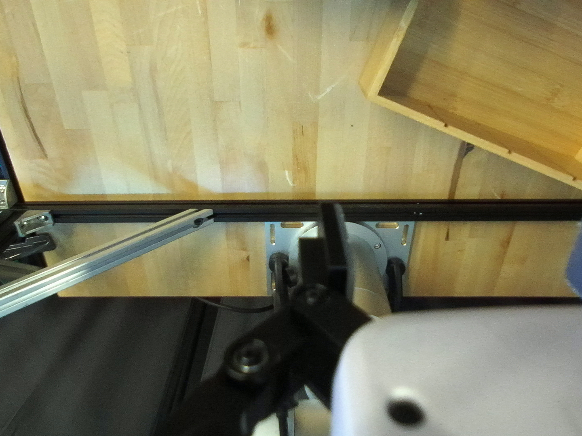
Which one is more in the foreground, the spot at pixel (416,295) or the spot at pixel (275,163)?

the spot at pixel (275,163)

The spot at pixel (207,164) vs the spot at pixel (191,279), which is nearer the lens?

the spot at pixel (207,164)

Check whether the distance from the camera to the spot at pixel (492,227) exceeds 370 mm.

yes

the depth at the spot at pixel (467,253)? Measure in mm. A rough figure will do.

around 561 mm

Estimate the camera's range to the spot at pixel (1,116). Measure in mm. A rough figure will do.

around 463 mm

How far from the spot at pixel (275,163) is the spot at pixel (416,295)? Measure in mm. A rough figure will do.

around 280 mm

